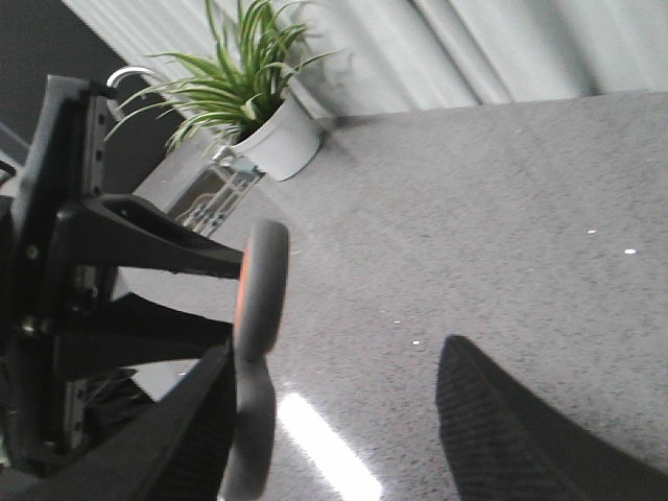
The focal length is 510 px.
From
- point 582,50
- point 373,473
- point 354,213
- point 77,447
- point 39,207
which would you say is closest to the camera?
point 39,207

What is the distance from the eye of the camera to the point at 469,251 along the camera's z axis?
0.59 m

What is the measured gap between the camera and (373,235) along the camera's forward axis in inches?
29.49

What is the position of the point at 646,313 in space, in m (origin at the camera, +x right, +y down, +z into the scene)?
(0.242, 0.058, 0.405)

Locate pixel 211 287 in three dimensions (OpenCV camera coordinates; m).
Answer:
(-0.250, 0.095, 1.010)

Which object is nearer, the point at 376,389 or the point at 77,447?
the point at 77,447

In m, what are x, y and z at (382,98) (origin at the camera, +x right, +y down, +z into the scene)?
(0.089, -0.280, 1.016)

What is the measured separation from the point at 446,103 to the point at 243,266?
0.80 meters

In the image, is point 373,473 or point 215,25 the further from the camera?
point 215,25

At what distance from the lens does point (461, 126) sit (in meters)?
0.80

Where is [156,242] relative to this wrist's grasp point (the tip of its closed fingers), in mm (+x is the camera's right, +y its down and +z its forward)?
(-76, -31, 95)

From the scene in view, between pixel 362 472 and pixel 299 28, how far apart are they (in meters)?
0.81

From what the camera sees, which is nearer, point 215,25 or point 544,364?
point 544,364

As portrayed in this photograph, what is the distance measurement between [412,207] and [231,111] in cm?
51.2

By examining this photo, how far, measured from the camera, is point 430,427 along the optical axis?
0.46 m

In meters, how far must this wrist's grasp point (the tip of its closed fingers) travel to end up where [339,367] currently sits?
0.49

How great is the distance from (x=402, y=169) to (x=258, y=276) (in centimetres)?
71.8

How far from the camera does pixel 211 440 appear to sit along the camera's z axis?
0.09 m

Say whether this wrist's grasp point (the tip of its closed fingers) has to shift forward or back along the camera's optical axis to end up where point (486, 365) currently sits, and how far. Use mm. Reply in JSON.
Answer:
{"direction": "back", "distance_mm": 20}

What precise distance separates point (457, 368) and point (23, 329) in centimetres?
18.8

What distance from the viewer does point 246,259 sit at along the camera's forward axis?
14.3 centimetres

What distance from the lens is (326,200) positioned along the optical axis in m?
0.94

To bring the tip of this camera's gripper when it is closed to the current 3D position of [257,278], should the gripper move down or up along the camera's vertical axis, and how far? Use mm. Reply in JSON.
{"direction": "up", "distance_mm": 22}

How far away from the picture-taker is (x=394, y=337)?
1.873 feet

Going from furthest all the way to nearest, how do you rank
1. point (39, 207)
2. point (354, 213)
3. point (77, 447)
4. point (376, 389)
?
point (354, 213)
point (376, 389)
point (77, 447)
point (39, 207)

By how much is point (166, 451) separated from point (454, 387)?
55 millimetres

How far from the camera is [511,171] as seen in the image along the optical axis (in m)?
0.64
